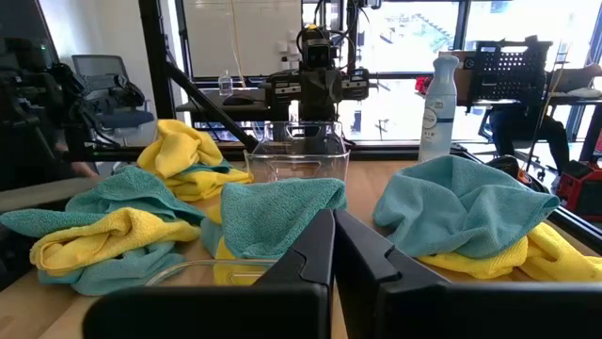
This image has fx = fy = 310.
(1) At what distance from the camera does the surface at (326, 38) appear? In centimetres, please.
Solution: 60.5 cm or so.
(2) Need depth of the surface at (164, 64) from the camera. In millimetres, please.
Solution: Roughly 700 mm from the viewpoint.
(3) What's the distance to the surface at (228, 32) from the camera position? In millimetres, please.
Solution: The depth is 3383 mm.
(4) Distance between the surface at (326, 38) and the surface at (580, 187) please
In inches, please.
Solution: It comes to 93.9 in.
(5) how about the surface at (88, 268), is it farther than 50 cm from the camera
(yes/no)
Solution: no
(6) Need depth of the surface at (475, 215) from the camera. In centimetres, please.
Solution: That's 36.1 cm.
